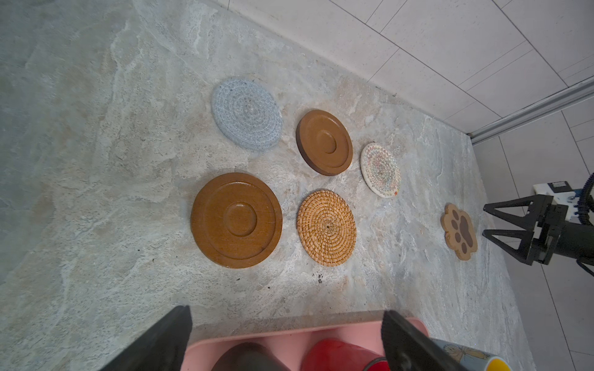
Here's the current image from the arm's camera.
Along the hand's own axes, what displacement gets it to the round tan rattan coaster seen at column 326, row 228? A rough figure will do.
Right: 0.06 m; down: 0.09 m; forward: 0.20 m
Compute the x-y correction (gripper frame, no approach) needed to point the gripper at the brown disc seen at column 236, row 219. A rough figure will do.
Left: 0.06 m; down: 0.05 m
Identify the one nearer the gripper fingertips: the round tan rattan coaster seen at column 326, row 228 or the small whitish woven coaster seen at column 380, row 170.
The round tan rattan coaster
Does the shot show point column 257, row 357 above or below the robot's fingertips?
Below
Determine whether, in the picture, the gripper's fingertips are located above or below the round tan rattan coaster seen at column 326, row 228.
Below
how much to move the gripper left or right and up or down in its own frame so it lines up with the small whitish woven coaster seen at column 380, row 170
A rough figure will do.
Right: 0.18 m; down: 0.05 m
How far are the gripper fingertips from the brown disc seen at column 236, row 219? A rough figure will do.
0.17 m
